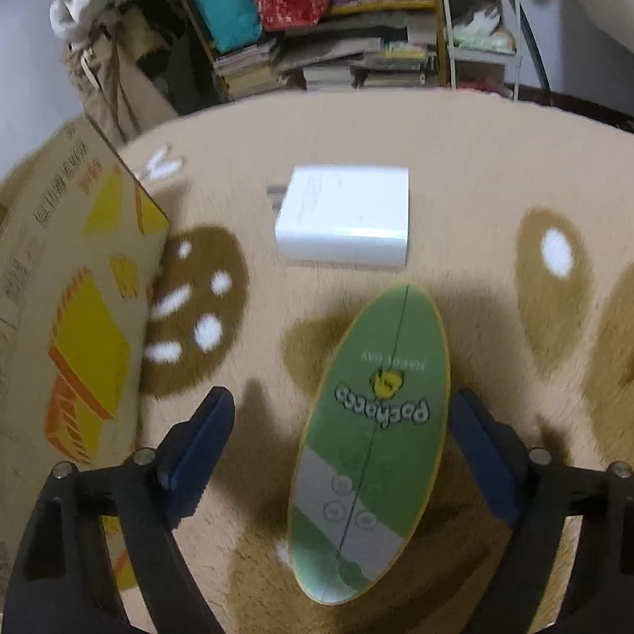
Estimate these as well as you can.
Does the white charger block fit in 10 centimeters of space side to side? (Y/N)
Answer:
Y
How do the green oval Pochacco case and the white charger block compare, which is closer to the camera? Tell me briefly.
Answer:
The nearer one is the green oval Pochacco case.
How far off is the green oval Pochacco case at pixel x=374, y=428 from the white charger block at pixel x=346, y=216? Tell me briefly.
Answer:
My estimate is 9.1 centimeters.
